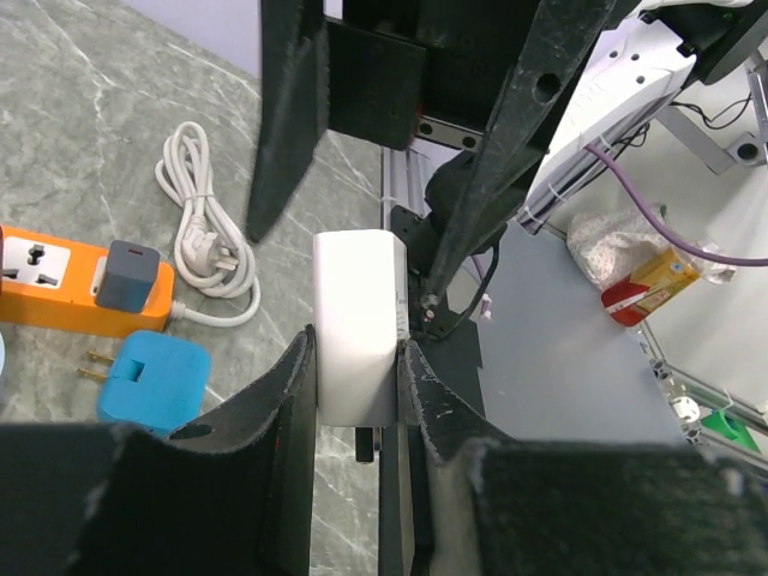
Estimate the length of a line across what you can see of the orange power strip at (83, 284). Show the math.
Actual size ≈ 5.6 cm
Edges: (77, 331), (90, 245)
Size in the image = √((90 - 77)² + (331 - 245)²) = 87 px
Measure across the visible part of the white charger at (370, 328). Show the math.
Actual size ≈ 2.8 cm
Edges: (316, 330), (407, 327)
Size in the image = √((407 - 316)² + (330 - 327)²) = 91 px
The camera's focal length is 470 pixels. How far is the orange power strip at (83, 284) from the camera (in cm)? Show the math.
Depth = focal length × actual size / size in the image = 470 × 5.6 / 87 = 30.3 cm
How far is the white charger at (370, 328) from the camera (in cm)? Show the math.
Depth = focal length × actual size / size in the image = 470 × 2.8 / 91 = 14.5 cm
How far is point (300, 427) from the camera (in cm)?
7.8
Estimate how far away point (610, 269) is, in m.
0.796
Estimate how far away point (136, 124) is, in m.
0.454
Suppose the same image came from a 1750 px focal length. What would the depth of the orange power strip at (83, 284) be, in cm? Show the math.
Depth = focal length × actual size / size in the image = 1750 × 5.6 / 87 = 112.6 cm
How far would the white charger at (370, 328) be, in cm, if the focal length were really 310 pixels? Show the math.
Depth = focal length × actual size / size in the image = 310 × 2.8 / 91 = 9.5 cm
